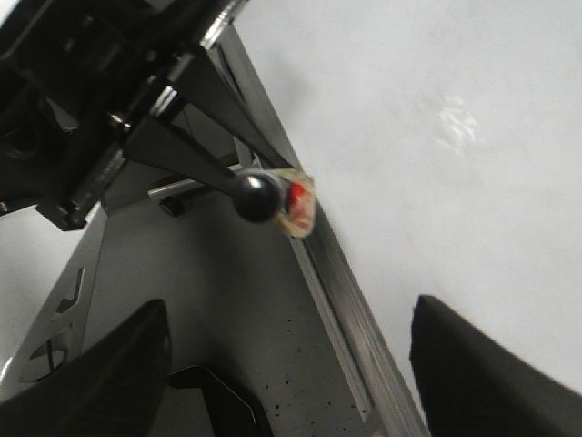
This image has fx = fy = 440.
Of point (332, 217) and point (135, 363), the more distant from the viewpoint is point (332, 217).
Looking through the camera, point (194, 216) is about 129.1 centimetres away.
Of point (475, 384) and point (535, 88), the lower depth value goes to point (475, 384).
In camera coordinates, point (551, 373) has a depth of 18.8 centimetres.
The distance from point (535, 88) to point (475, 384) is 17.2 centimetres.
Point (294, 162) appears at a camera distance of 31.0 centimetres.
